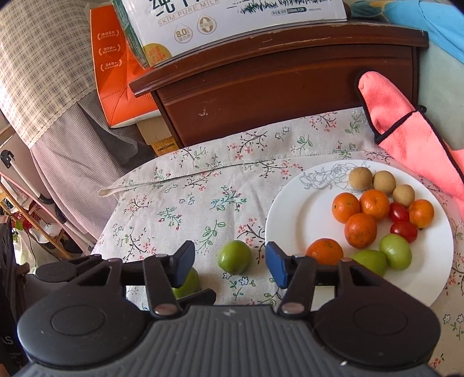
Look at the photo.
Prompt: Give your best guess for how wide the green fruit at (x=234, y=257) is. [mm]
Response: About 28 millimeters

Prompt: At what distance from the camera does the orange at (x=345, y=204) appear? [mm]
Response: About 180 millimeters

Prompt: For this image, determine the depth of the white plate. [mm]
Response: About 213 millimeters

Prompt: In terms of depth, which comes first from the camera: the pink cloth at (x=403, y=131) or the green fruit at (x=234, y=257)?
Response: The green fruit

